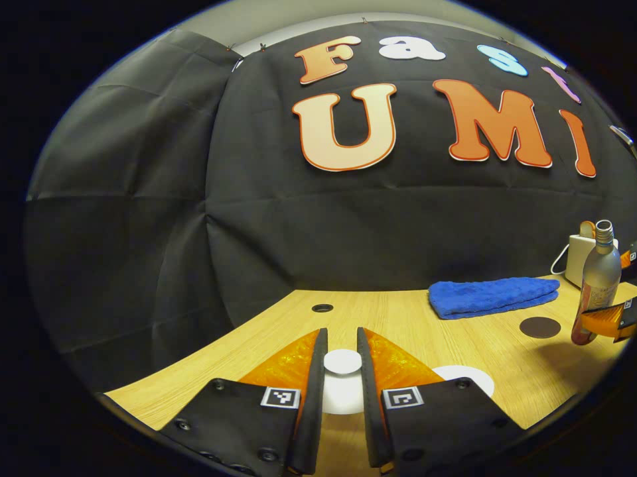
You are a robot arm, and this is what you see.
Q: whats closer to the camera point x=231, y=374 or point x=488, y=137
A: point x=231, y=374
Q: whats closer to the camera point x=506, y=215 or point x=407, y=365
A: point x=407, y=365
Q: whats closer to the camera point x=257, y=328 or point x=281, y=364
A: point x=281, y=364
